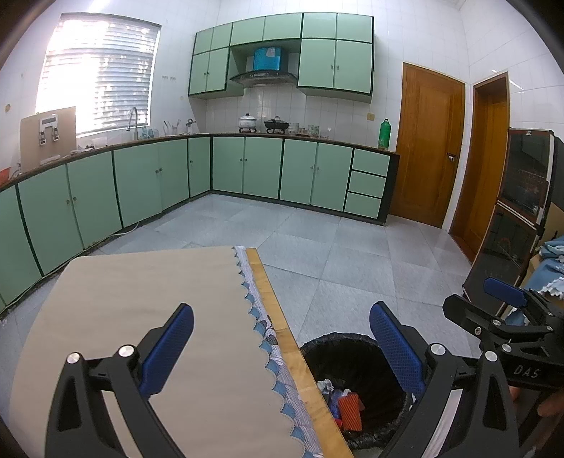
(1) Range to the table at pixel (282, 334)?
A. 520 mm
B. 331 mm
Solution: B.
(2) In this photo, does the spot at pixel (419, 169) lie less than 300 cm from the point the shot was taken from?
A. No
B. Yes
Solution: B.
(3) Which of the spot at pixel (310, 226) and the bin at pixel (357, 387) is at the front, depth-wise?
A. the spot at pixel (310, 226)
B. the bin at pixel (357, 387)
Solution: B.
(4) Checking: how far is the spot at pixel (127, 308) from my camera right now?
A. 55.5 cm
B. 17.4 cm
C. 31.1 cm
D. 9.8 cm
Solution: C.
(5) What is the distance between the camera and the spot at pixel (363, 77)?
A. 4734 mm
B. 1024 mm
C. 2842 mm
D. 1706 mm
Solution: D.
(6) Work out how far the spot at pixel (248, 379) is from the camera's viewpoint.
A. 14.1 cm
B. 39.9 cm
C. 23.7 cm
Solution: C.
